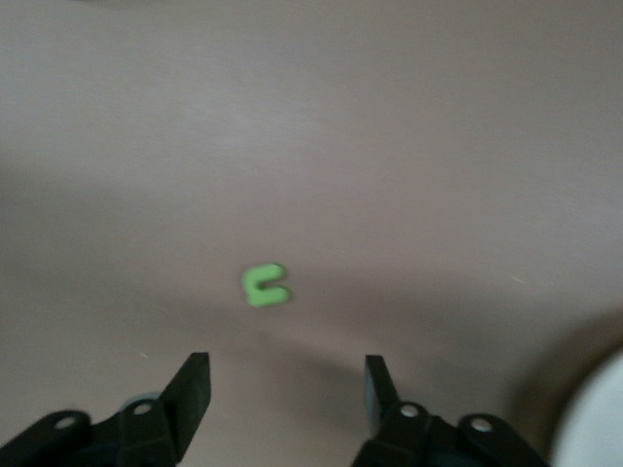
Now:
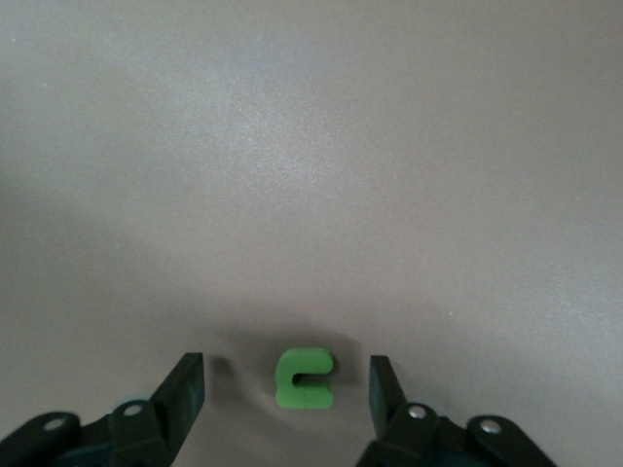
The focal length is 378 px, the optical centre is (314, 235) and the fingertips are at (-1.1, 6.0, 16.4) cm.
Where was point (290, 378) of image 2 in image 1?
[253, 285]
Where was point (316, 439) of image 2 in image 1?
[285, 325]
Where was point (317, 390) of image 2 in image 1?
[276, 291]
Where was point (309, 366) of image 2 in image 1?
[265, 274]
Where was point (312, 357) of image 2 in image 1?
[268, 269]
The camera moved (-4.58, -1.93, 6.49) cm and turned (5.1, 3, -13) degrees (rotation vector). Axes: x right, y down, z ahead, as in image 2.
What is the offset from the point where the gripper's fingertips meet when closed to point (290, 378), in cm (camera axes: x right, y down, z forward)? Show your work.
Match in image 1: (253, 285)
Lens distortion: small
Without the rotation = (253, 285) rotated by (-5.1, -3, 13) degrees = (218, 302)
Parallax in y = 302 - 378 = -76 px
Pixels from centre = 302 - 235 = 67 px
Depth = (focal length * move down - pixels from centre * move ahead) / parallax = (378 * (-1.93) - 67 * 6.49) / (-76) = (-729.54 - 434.83) / (-76) = -1164.37 / (-76) = 15.3 cm
Right of the camera = (x - centre x) * depth / focal length = (290 - 314) * 15.3 / 378 = -1.0 cm
Down from the camera = (y - centre y) * depth / focal length = (378 - 235) * 15.3 / 378 = 5.8 cm
From the fingertips = (right, down, depth) - fingertips = (-1.0, 5.8, 15.3) - (-1.1, 6.0, 16.4) = (0.1, -0.2, -1.1) cm
If I closed now, would that point be between the fingertips? yes
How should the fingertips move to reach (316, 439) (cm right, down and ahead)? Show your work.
Match in image 1: (285, 325)
Lens distortion: small
Without the rotation = (285, 325) rotated by (-5.1, -3, 13) degrees = (240, 350)
Parallax in y = 350 - 439 = -89 px
Pixels from centre = 350 - 235 = 115 px
Depth = (focal length * move down - pixels from centre * move ahead) / parallax = (378 * (-1.93) - 115 * 6.49) / (-89) = (-729.54 - 746.35) / (-89) = -1475.89 / (-89) = 16.6 cm
Right of the camera = (x - centre x) * depth / focal length = (316 - 314) * 16.6 / 378 = 0.1 cm
Down from the camera = (y - centre y) * depth / focal length = (439 - 235) * 16.6 / 378 = 9.0 cm
From the fingertips = (right, down, depth) - fingertips = (0.1, 9.0, 16.6) - (-1.1, 6.0, 16.4) = (1.2, 3.0, 0.2) cm
If I closed now, would that point be between the fingertips? no
